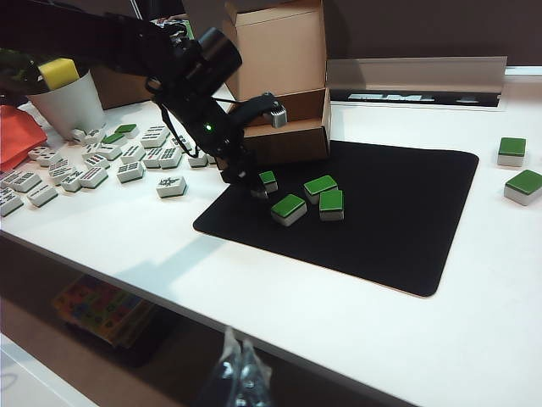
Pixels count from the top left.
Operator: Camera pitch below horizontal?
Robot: 37°.
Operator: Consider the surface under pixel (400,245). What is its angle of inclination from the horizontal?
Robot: 0°.
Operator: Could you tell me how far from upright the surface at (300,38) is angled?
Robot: 54°.
